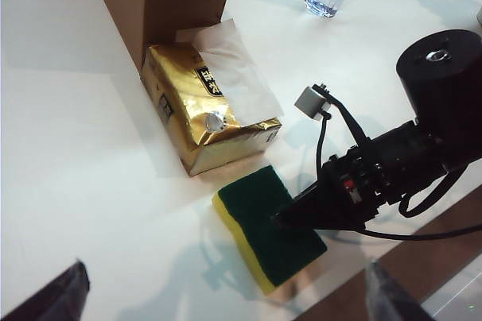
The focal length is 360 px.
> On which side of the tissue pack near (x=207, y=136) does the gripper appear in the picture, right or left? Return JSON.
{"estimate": "right"}
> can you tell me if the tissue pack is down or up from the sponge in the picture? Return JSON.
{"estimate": "up"}
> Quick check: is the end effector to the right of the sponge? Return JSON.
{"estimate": false}
